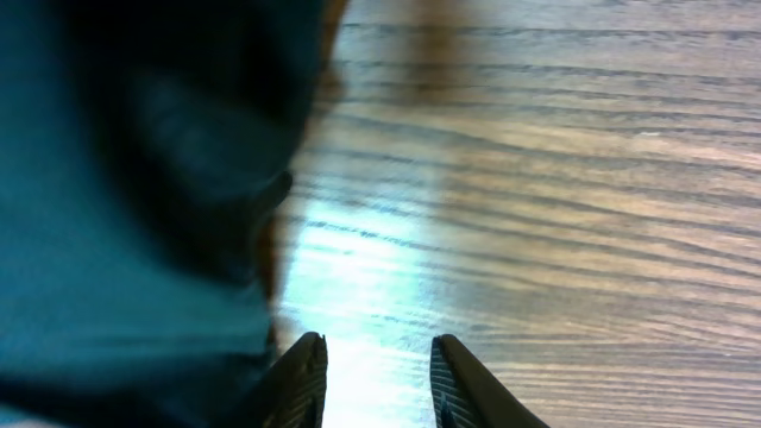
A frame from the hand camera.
Relative to the gripper's current aim, how far over and up or down is the cloth near x=157, y=87? 5.2 cm left, 6.0 cm up.
How far forward, along the gripper's axis, is the cloth near x=157, y=87 from the tips of the jaws? 2.2 cm.
